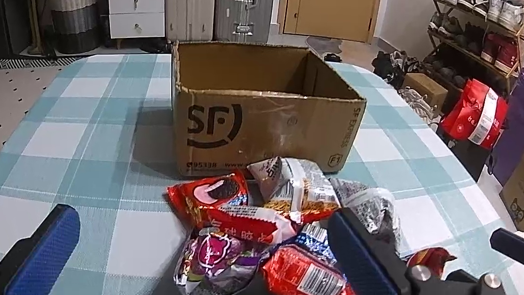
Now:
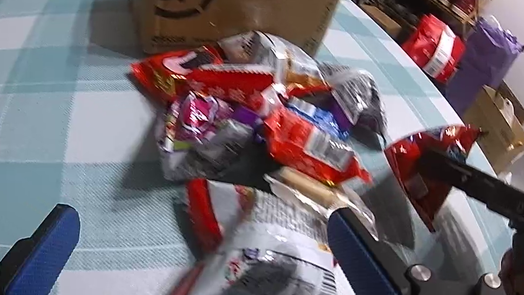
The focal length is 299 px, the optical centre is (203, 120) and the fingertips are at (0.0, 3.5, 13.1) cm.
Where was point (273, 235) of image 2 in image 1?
out of view
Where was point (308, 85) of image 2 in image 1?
[323, 209]
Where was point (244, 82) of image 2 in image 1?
[254, 226]
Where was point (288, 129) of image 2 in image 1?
[286, 269]
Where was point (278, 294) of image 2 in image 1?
out of view
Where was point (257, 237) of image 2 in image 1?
out of view
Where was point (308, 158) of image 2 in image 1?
[300, 293]
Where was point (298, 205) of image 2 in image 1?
out of view
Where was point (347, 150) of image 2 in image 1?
[338, 286]
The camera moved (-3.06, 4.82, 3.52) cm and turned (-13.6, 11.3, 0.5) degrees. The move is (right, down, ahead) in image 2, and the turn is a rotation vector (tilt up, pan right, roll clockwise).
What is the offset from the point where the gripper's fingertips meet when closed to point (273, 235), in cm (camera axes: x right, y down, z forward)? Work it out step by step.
Same point in image 1: out of view, so can't triangulate
Depth ≈ 13.0 cm
Right of the camera ≈ 3.3 cm
Down from the camera ≈ 5.4 cm
Offset = (right, down, depth) − fingertips = (3.3, 5.4, 13.0) − (0.0, 3.5, 13.1) = (3.3, 1.9, -0.1) cm
Between the fingers? maybe
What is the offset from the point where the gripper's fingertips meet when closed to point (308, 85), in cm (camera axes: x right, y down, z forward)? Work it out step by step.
Same point in image 1: (323, 209)
Lens distortion: too large to triangulate
Depth ≈ 23.9 cm
Right of the camera ≈ 8.9 cm
Down from the camera ≈ -3.0 cm
Offset = (right, down, depth) − fingertips = (8.9, -3.0, 23.9) − (0.0, 3.5, 13.1) = (8.9, -6.5, 10.8) cm
Between the fingers? no
